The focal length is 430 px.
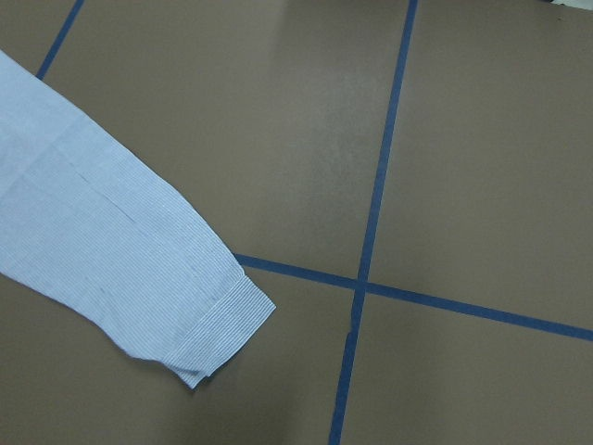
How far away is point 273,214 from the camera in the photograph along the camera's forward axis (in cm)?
43.2

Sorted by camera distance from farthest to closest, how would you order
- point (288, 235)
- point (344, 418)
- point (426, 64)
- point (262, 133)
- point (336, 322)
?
point (426, 64), point (262, 133), point (288, 235), point (336, 322), point (344, 418)

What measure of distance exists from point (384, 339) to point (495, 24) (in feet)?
1.313

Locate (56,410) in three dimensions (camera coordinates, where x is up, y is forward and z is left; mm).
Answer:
(-164, 369, 209)

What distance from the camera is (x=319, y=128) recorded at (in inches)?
18.35

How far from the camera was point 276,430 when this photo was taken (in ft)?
1.200

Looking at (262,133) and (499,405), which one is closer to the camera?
(499,405)

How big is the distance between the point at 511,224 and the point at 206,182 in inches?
12.33

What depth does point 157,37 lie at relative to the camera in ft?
1.661

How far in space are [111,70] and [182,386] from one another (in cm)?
35.5

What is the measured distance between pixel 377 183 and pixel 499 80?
0.644 feet

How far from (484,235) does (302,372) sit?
0.728 feet

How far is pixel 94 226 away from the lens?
0.427m

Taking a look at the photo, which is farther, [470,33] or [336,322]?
[470,33]

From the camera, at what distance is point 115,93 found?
48.0 cm

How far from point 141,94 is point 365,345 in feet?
1.179

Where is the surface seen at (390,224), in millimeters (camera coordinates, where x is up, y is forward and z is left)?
(-4, 429, -93)

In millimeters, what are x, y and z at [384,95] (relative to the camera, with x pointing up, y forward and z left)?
(140, 480, -98)

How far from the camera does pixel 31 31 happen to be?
0.509 metres

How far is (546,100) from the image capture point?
47.9cm

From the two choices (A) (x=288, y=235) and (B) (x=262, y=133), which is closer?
(A) (x=288, y=235)

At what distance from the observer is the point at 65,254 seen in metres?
0.416

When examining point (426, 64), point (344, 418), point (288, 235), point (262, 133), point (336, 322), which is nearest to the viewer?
point (344, 418)
